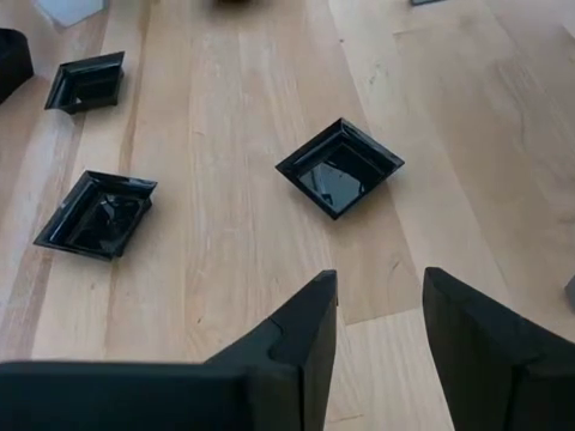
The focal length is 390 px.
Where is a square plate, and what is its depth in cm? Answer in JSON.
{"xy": [338, 167], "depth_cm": 27.2}
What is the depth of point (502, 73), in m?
0.309
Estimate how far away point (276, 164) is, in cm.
28.6
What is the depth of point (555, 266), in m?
0.223
